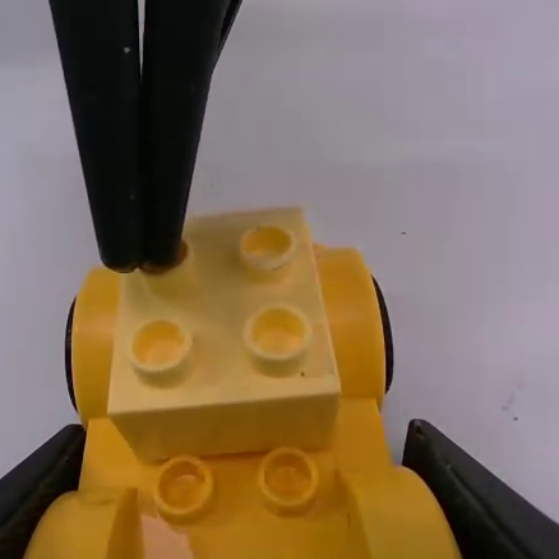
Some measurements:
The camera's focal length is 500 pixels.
**Operator question: is the dark wheel at [382, 301] on the right of the gripper? True or false?**
True

**how far should the hand go to the side and up or down to be in front of the block at [222, 365]
In cm, please. Round it.**
0 cm to the left, then 3 cm up

